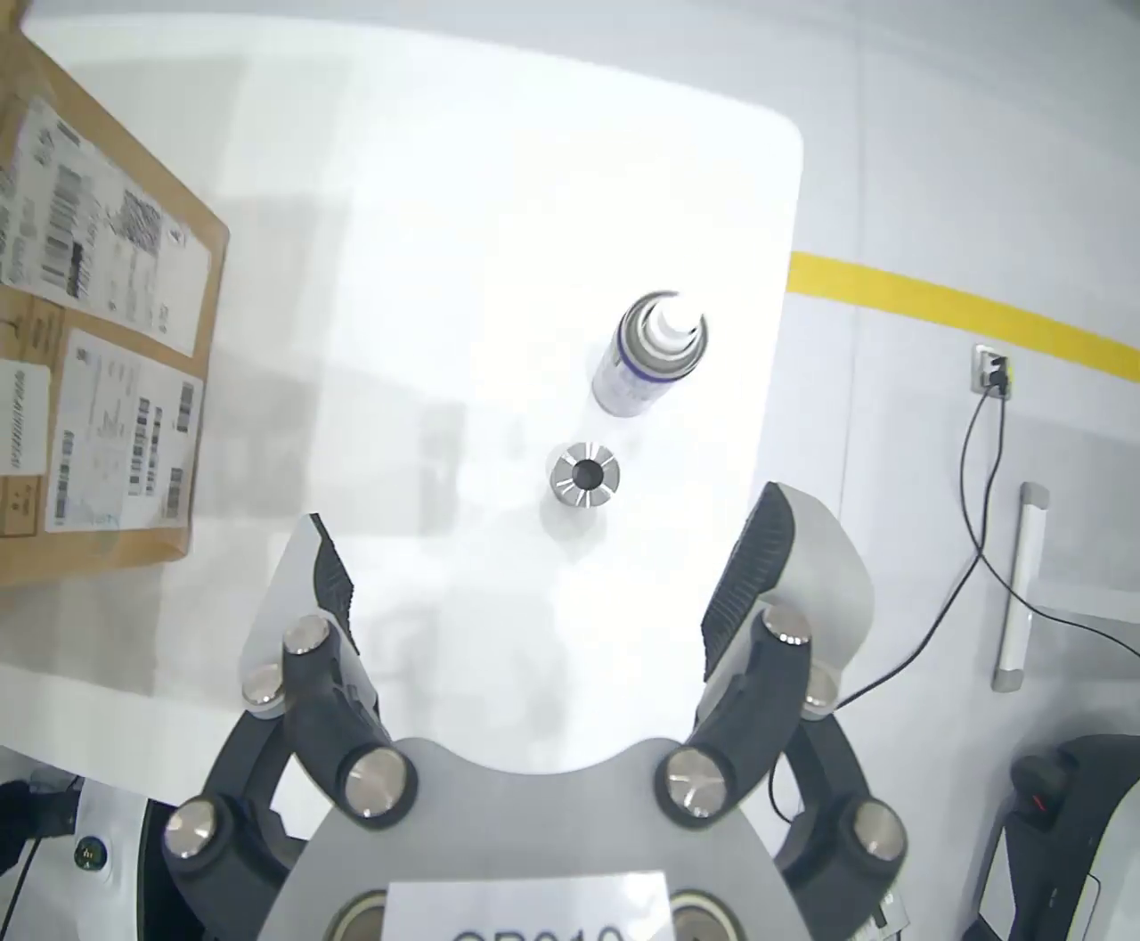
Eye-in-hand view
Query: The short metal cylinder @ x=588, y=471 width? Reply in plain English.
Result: The short metal cylinder @ x=588, y=471: about 4.1 cm.
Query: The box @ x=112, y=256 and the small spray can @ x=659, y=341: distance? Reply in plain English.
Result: About 28.3 cm, straight-line.
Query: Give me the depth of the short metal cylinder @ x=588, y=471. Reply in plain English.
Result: Looks like 25.7 cm.
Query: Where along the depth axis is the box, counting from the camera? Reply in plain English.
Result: Approximately 20.5 cm.
